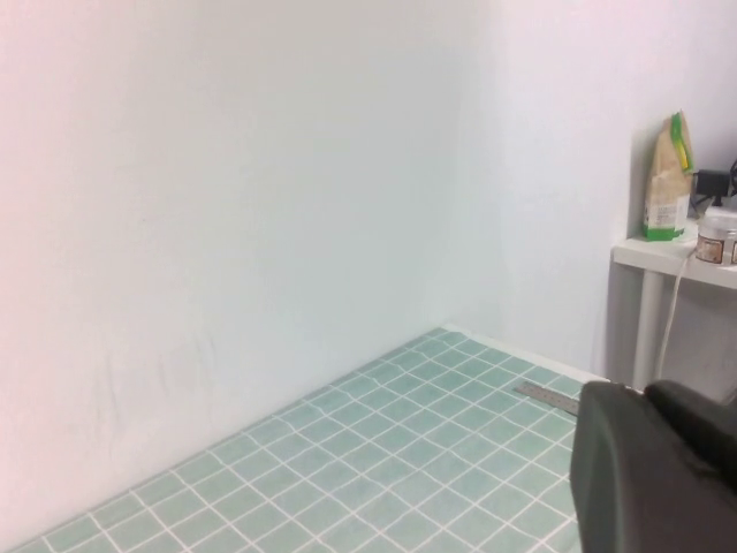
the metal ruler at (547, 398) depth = 30.4 inches.
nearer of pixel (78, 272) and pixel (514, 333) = Pixel (78, 272).
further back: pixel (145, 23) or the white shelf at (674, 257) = The white shelf at (674, 257).
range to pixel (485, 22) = 33.3 inches.
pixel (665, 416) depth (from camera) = 3.8 inches.
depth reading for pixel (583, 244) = 45.1 inches.
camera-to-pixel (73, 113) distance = 21.7 inches.
